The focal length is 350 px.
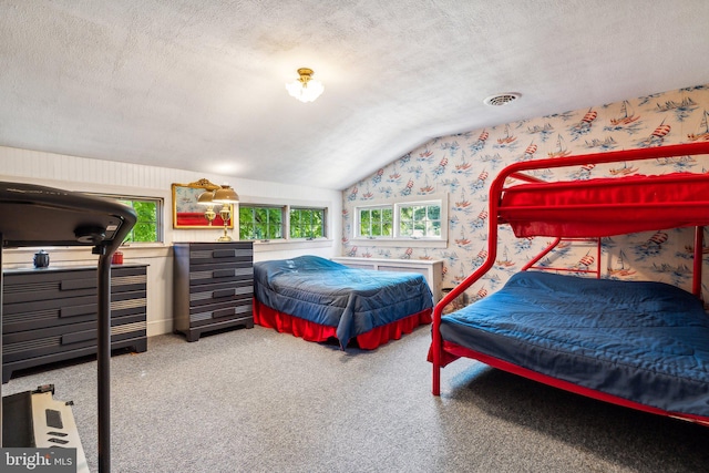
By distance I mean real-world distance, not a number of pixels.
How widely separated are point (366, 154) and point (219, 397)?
10.6 ft

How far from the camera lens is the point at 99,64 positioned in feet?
7.36

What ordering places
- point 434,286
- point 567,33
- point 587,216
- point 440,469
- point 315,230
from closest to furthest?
point 440,469
point 587,216
point 567,33
point 434,286
point 315,230

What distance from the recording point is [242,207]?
444 cm

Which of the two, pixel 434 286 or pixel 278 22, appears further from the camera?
pixel 434 286

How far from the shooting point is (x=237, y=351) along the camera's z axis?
10.2 feet

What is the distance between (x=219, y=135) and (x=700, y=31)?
3707mm

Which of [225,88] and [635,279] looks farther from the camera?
[635,279]

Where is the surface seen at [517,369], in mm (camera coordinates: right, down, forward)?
(939, 764, 2021)

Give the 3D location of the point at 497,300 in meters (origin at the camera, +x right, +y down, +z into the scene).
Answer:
(1.14, 0.51, 2.79)

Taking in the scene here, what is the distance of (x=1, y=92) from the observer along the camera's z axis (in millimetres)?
2287

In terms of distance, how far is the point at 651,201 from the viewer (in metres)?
1.71

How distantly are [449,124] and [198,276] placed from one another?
3.16 metres

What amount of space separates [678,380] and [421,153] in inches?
146

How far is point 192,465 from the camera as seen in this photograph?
162 cm

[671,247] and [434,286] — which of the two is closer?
[671,247]

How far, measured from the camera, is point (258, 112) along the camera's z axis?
3145mm

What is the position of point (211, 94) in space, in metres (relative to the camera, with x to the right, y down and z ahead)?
(-1.13, -1.12, 2.78)

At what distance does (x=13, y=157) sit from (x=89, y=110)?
817mm

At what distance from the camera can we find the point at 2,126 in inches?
101

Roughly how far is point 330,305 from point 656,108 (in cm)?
349

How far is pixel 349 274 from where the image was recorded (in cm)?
416

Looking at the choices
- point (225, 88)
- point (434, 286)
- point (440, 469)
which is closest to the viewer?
point (440, 469)
